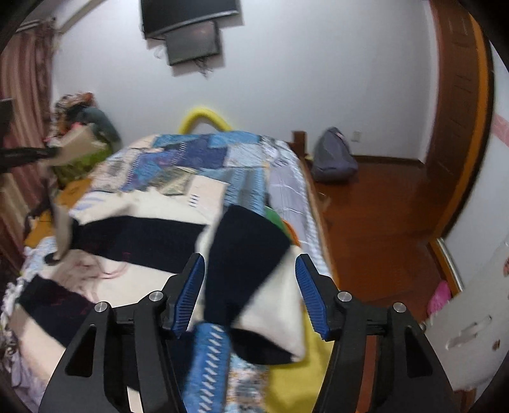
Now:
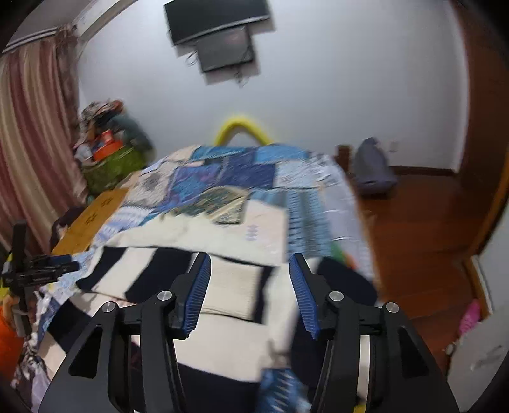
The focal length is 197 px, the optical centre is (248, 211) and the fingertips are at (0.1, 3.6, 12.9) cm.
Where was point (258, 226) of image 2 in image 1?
[199, 196]
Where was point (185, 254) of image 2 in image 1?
[135, 220]
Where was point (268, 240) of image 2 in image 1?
[205, 205]
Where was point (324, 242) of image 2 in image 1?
[258, 207]
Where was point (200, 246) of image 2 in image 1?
[148, 213]
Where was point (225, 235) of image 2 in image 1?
[169, 203]
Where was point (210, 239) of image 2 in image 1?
[157, 207]
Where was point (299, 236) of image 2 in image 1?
[234, 201]
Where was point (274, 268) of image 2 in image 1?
[205, 226]
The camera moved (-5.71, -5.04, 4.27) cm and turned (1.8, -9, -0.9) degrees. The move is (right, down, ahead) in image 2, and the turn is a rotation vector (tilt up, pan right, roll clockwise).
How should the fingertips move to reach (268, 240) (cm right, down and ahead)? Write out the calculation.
In image 1: (205, 205)
Lens distortion: small
With the camera's turn undone = (205, 205) rotated by (-1.8, 9, 0.9) degrees = (237, 211)
Disparity in x = 237 − 268 = -31 px
Pixels from centre = 237 − 248 = -11 px
Depth = (focal length × move right − pixels from centre × move ahead) ÷ disparity = (197 × (-5.71) − (-11) × 4.27) ÷ (-31) = (-1124.87 − (-46.97)) ÷ (-31) = -1077.9 ÷ (-31) = 34.8 cm
Right of the camera ≈ 3.6 cm
Down from the camera ≈ 5.2 cm
From the fingertips = (right, down, depth) − fingertips = (3.6, 5.2, 34.8) − (0.1, 3.6, 12.9) = (3.5, 1.6, 21.9) cm
Between the fingers? no
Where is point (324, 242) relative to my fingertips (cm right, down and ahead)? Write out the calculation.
In image 1: (258, 207)
Lens distortion: too large to triangulate
Estimated depth ≈ 34.5 cm
Right of the camera ≈ 14.3 cm
Down from the camera ≈ 5.8 cm
From the fingertips = (right, down, depth) − fingertips = (14.3, 5.8, 34.5) − (0.1, 3.6, 12.9) = (14.2, 2.2, 21.6) cm
Between the fingers? no
